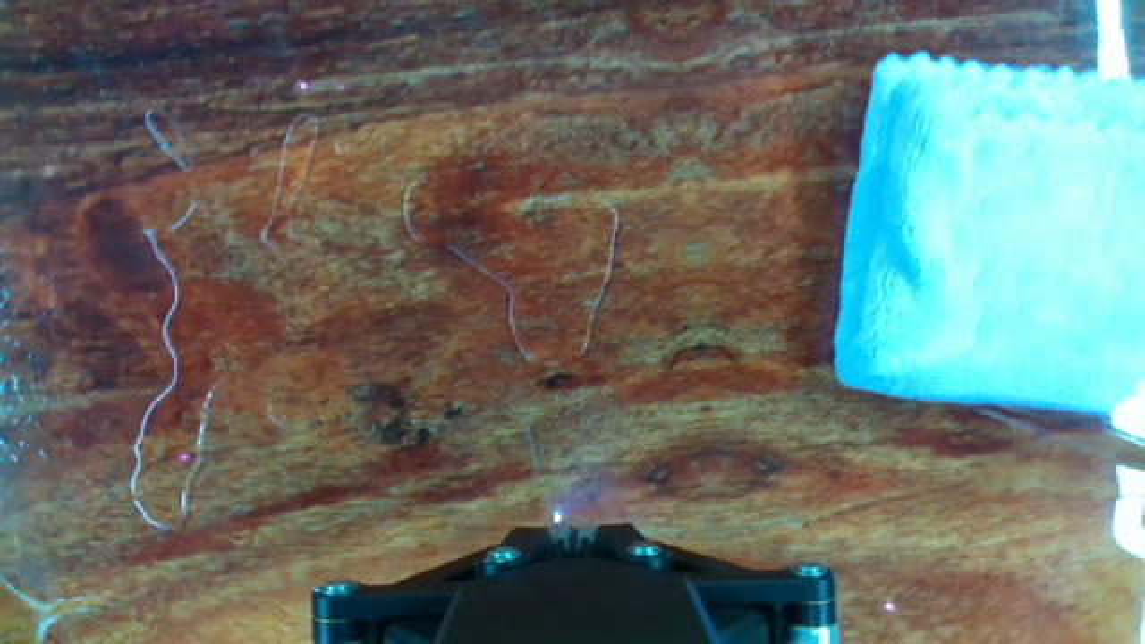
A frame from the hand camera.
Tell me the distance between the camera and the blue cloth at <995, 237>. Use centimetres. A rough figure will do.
38
